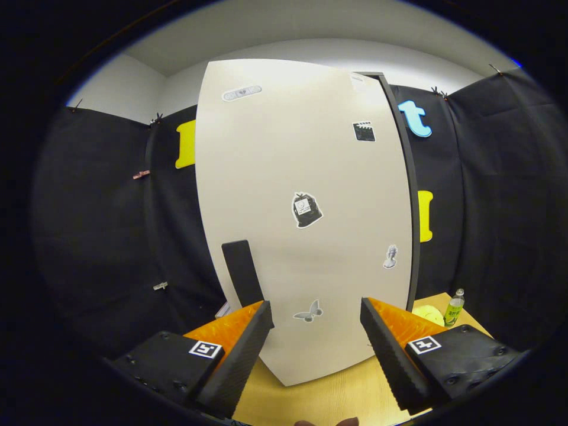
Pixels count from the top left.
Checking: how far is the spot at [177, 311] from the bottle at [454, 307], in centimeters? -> 142.7 centimeters
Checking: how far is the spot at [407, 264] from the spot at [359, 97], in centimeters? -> 40.9 centimeters
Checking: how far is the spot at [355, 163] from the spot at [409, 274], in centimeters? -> 29.7 centimeters
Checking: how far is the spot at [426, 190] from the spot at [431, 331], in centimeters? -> 104.4 centimeters
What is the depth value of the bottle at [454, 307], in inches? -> 16.7 inches or so.
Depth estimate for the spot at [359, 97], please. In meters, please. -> Roughly 0.294 meters.
